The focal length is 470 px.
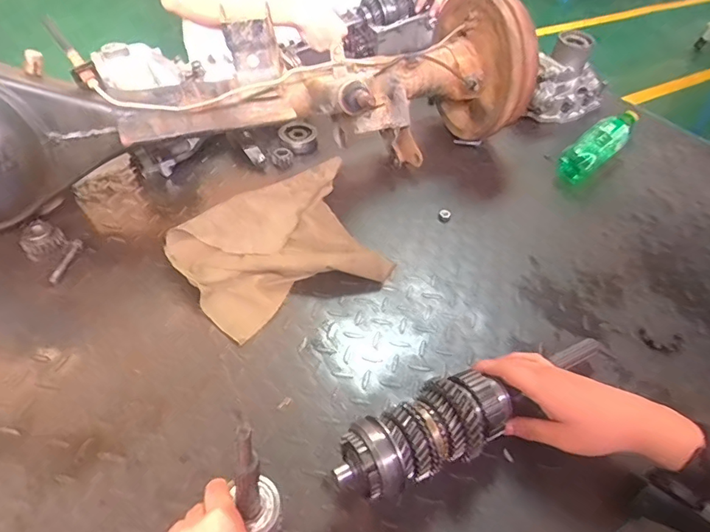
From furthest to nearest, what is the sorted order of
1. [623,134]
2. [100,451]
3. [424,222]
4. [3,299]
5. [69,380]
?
[623,134] → [424,222] → [3,299] → [69,380] → [100,451]

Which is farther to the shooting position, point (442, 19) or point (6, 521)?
point (442, 19)

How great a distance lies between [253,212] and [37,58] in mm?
319

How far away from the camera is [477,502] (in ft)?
1.439

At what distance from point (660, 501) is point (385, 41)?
0.927 metres

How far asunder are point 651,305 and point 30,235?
32.72 inches

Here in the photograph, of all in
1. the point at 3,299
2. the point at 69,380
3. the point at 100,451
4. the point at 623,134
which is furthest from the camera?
the point at 623,134

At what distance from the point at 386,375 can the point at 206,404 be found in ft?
0.644

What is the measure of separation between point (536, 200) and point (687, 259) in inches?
8.89

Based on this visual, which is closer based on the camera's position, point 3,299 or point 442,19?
point 3,299

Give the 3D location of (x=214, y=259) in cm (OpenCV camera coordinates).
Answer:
(-18.9, -0.9, 63.4)

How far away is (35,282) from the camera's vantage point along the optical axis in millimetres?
605

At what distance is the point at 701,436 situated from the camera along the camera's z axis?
407 mm

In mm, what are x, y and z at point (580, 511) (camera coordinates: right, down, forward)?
(209, 227, 438)

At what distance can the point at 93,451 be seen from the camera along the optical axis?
0.459 meters

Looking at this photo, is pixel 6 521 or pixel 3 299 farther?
pixel 3 299

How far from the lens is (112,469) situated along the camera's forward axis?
44.8cm

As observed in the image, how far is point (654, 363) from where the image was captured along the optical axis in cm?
55.2

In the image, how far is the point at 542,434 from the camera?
17.44 inches

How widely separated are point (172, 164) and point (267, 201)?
18.9cm

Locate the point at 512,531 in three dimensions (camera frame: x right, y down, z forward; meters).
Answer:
(0.140, 0.237, 0.421)

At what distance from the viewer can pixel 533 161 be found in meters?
0.837

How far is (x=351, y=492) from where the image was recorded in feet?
1.445
